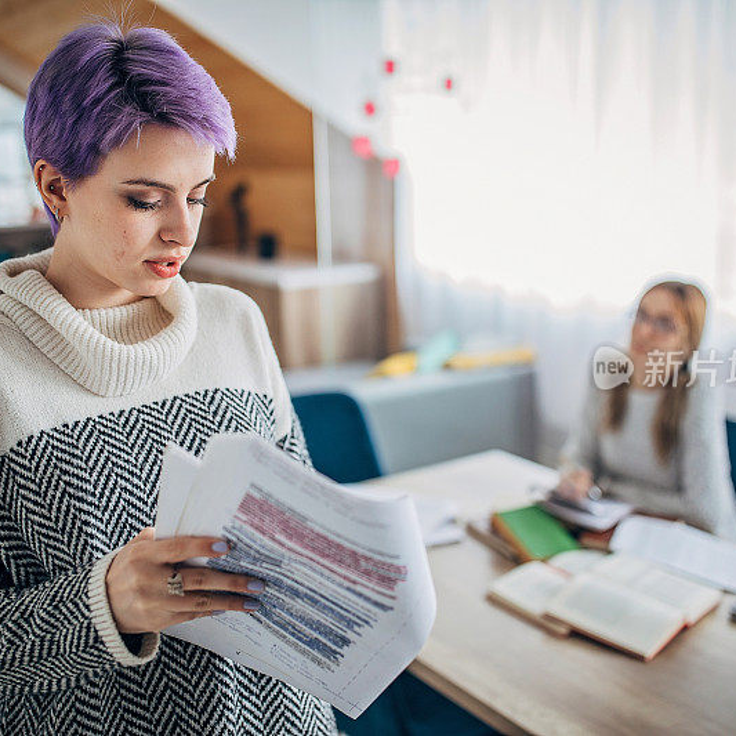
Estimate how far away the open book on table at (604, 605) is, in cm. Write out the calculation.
Edge pixels: (487, 590), (721, 601)
Real size: about 39.5 cm
Size in the image = sqrt((721 - 487)^2 + (601 - 590)^2) = 234 px
Focal length: about 880 px
Depth = focal length * real size / size in the image = 880 * 39.5 / 234 = 148.5 cm
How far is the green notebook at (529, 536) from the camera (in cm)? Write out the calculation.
Edge pixels: (490, 515), (579, 547)
Real size: about 18.8 cm
Size in the image = sqrt((579 - 490)^2 + (547 - 515)^2) = 95 px
Depth = focal length * real size / size in the image = 880 * 18.8 / 95 = 174.1 cm
